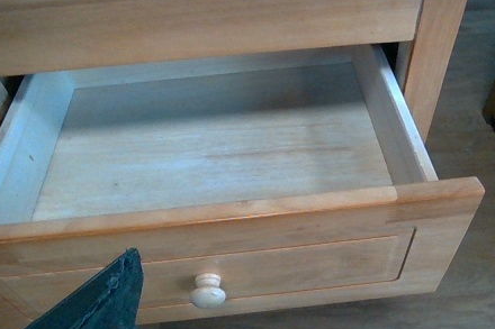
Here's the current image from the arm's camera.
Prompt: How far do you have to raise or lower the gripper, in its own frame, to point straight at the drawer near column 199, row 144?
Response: 15.2cm down.

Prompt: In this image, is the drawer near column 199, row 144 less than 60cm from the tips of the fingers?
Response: Yes.

